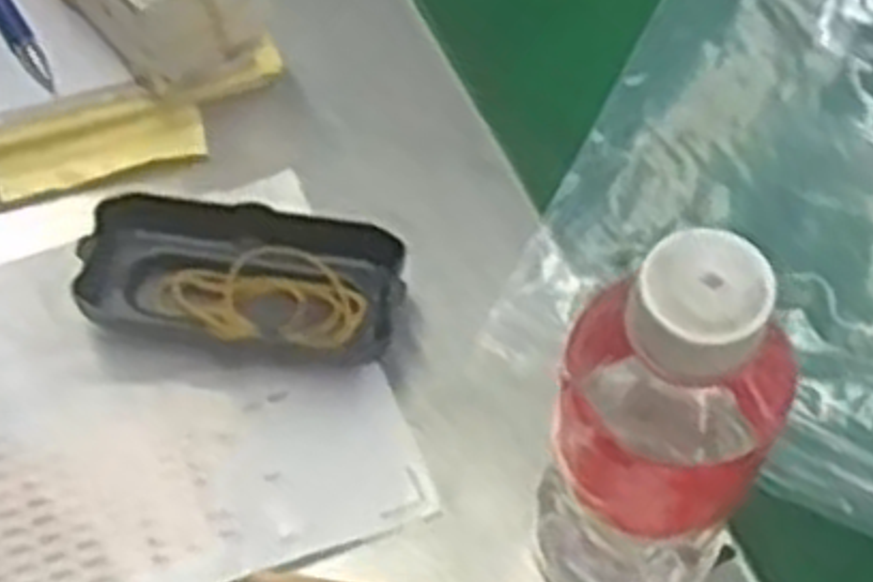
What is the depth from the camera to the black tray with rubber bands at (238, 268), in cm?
52.8
